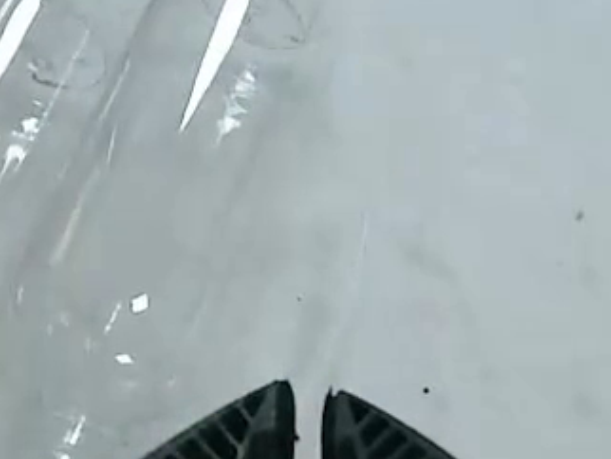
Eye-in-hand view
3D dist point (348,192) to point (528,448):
68 millimeters
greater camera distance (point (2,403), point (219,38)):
Point (219,38)
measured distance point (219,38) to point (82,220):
57 millimeters
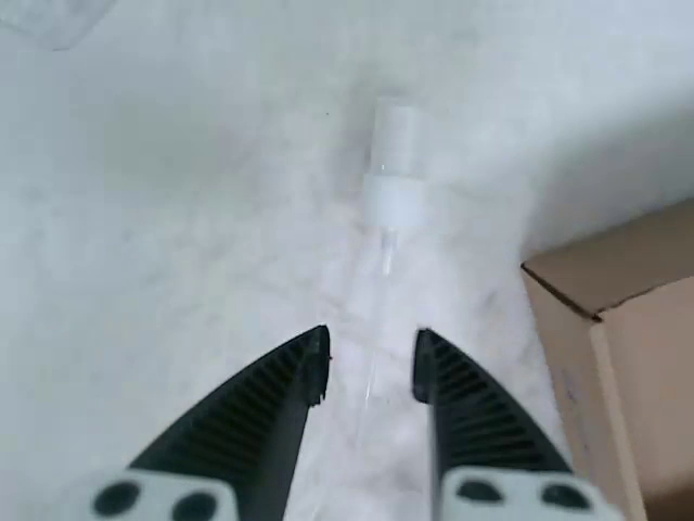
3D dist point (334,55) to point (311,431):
145 millimeters
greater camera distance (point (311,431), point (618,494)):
Point (311,431)
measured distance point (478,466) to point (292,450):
43 millimeters
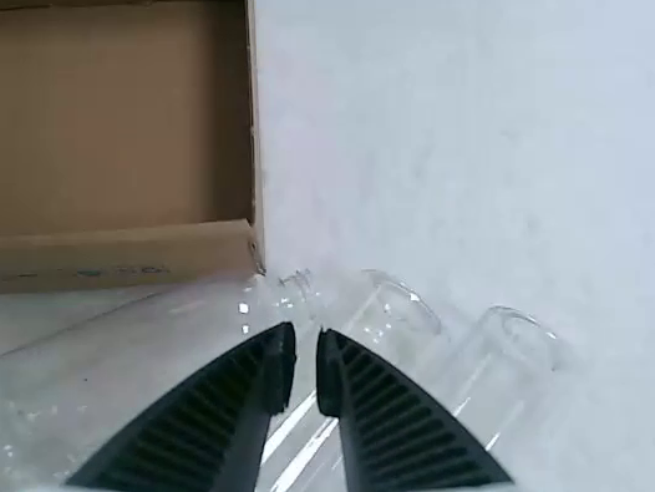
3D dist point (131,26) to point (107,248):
137 millimeters
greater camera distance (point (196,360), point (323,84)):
Point (323,84)
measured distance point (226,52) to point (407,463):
229 millimeters
